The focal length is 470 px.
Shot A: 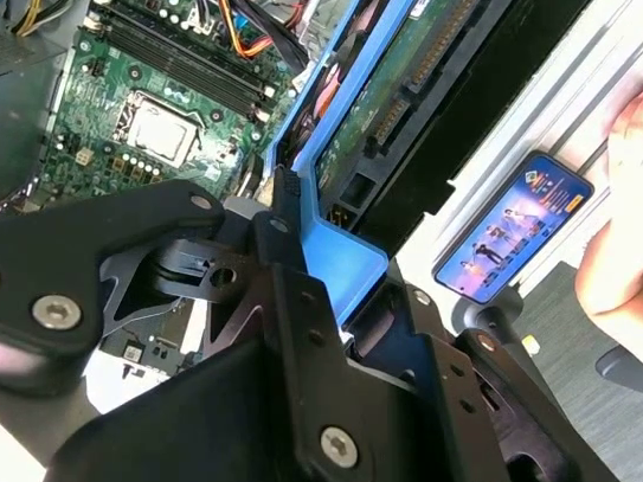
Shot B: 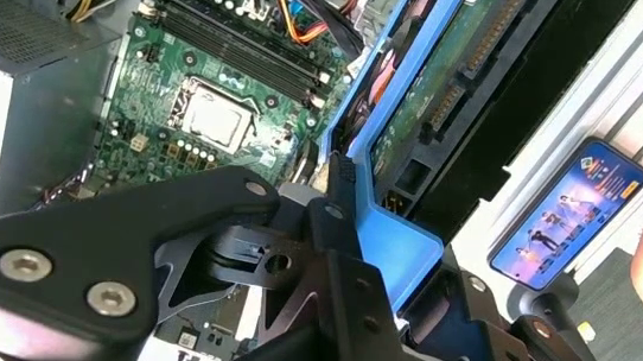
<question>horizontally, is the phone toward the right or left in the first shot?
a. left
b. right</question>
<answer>b.</answer>
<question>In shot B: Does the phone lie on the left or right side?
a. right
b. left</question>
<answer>a.</answer>
